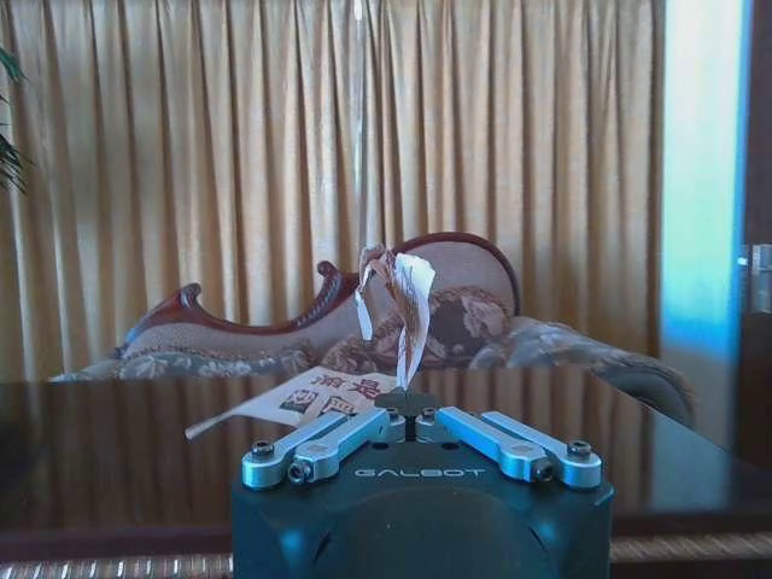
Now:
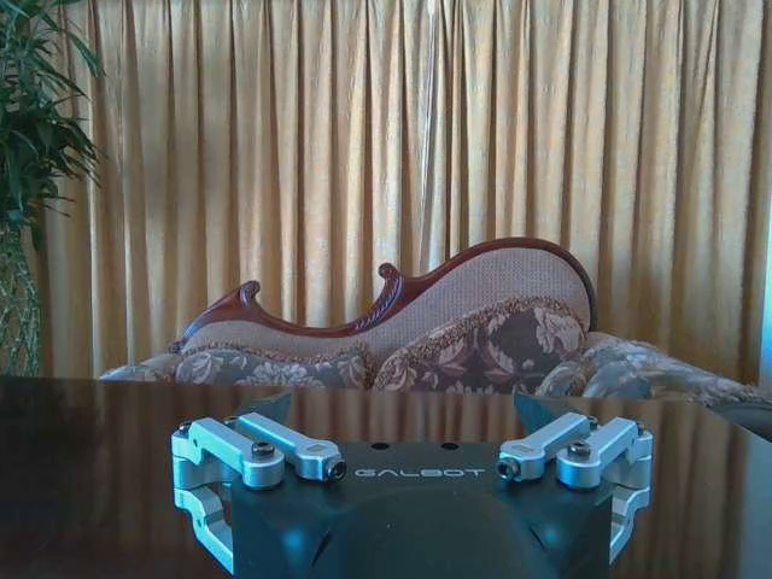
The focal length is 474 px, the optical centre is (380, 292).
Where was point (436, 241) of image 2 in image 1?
[372, 238]
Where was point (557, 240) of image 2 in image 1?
[485, 234]
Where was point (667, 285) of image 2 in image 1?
[584, 271]
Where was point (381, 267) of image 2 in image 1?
[320, 265]
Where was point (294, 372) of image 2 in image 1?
[239, 369]
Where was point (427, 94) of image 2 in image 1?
[358, 98]
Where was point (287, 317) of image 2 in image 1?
[230, 318]
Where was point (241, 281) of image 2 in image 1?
[182, 284]
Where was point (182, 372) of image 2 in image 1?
[125, 376]
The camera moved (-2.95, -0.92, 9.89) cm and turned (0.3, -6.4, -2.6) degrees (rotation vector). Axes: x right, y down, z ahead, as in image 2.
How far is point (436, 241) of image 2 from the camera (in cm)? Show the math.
Match in image 1: (372, 238)
Lens distortion: small
Without the rotation = (372, 238) rotated by (-0.3, 6.4, 2.6) degrees = (427, 241)
Disparity in x = 427 - 436 = -9 px, too small to triangulate
Depth: about 237.9 cm
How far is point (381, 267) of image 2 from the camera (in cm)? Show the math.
Match in image 1: (320, 265)
Lens distortion: small
Without the rotation = (320, 265) rotated by (-0.3, 6.4, 2.6) degrees = (374, 266)
Disparity in x = 374 - 381 = -7 px, too small to triangulate
Depth: about 189.6 cm
